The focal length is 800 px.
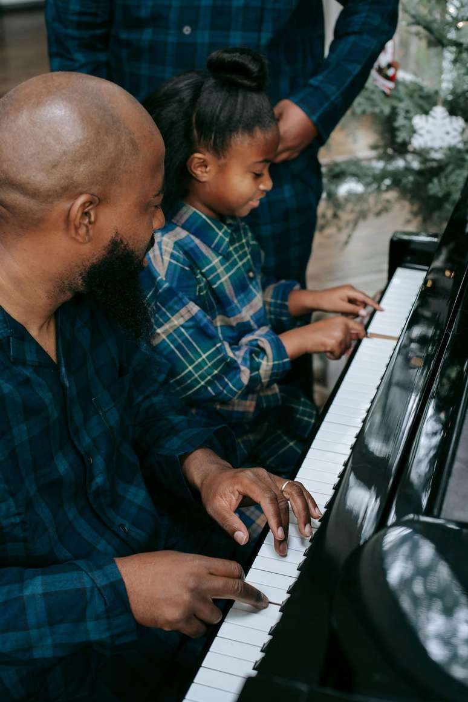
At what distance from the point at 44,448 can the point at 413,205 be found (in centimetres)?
243

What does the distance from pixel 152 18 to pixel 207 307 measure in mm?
774

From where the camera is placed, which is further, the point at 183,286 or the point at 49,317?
the point at 183,286

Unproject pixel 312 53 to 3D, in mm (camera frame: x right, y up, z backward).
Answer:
(216, 813, -2174)

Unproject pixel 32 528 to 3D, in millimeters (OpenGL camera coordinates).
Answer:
(-286, -252, -1129)

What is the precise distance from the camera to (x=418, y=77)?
296 cm

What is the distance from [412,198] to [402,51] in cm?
57

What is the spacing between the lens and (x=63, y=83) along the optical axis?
1059 mm

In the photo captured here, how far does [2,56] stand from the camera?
7336 millimetres

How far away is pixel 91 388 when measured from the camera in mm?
1266

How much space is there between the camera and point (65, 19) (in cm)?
207

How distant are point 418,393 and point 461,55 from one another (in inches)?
79.5

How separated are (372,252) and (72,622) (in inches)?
116

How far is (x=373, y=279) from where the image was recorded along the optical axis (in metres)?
3.54

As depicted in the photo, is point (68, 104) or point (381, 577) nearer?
point (381, 577)

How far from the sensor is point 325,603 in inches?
33.6

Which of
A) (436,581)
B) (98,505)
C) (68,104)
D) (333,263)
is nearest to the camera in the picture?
(436,581)

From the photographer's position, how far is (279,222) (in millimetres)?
2166

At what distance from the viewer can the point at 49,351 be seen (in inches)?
47.2

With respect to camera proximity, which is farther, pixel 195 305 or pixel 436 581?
pixel 195 305

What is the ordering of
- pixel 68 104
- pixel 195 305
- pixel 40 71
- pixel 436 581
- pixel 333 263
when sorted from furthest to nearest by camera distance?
1. pixel 40 71
2. pixel 333 263
3. pixel 195 305
4. pixel 68 104
5. pixel 436 581

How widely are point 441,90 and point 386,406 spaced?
6.94ft

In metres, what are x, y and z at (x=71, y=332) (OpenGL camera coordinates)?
(-0.26, 0.03, -1.25)
